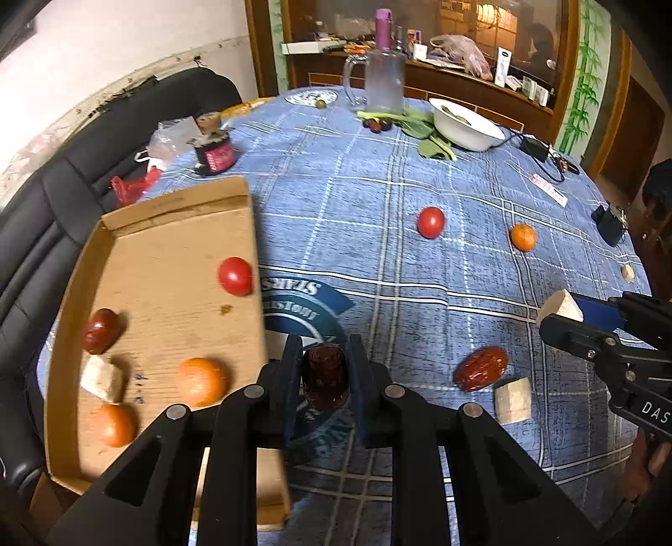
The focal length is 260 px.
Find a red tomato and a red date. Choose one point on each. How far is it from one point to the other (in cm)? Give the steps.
Red tomato: pixel (234, 271), depth ≈ 19.3 cm
Red date: pixel (484, 366), depth ≈ 14.6 cm
Offset in the image plane ≈ 19.2 cm
Depth offset = 19.3 - 14.6 = 4.7 cm
Distance = sqrt(offset in the image plane^2 + depth offset^2) = sqrt(19.2^2 + 4.7^2) = 19.8 cm
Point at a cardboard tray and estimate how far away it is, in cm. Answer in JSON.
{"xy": [150, 258], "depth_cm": 23.4}
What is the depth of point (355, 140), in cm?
37.9
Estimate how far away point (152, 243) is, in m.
0.248
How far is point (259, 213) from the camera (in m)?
0.277
